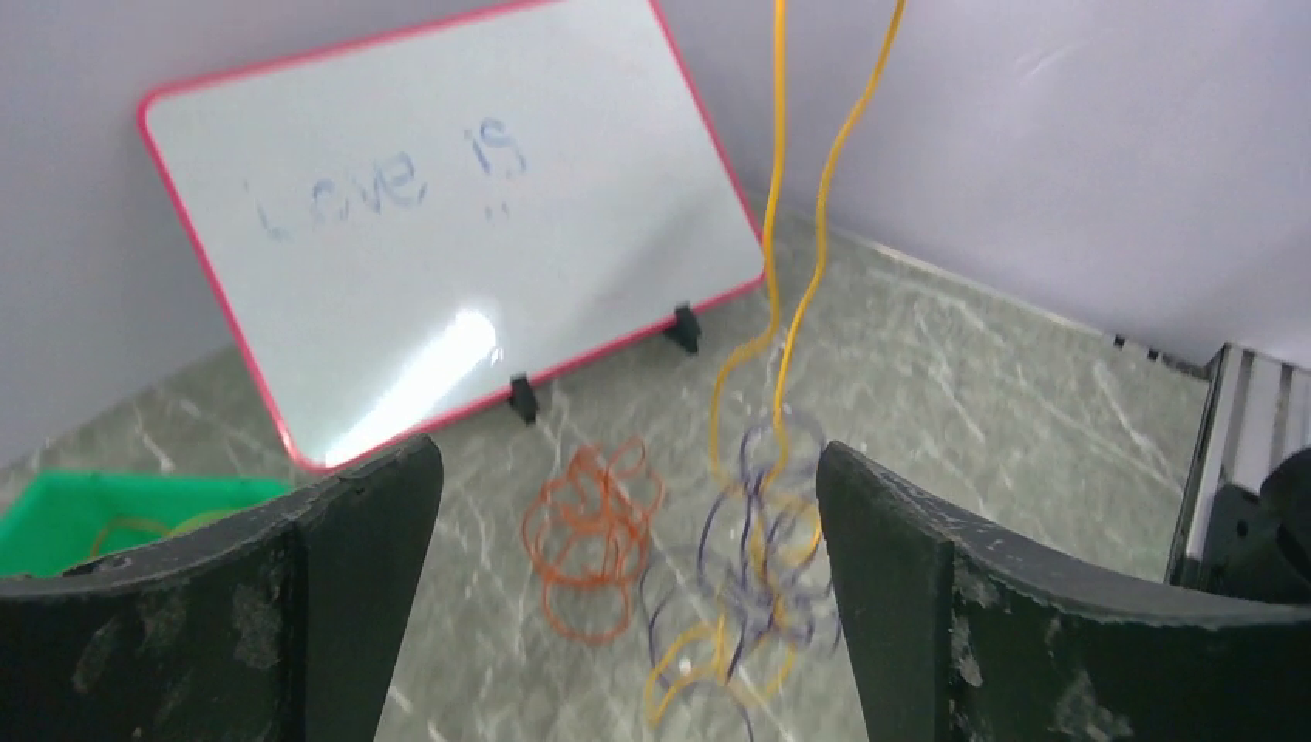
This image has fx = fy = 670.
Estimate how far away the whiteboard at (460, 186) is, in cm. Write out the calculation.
True size ≈ 41.7 cm
Endpoints: (218, 296), (689, 83)
Apparent size = √((689 − 218)² + (296 − 83)²) = 517 px
Distance = focal length × true size ÷ apparent size = 670 × 41.7 ÷ 517 = 54.0 cm
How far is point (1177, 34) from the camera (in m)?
0.51
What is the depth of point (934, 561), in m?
0.09
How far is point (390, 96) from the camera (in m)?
0.52
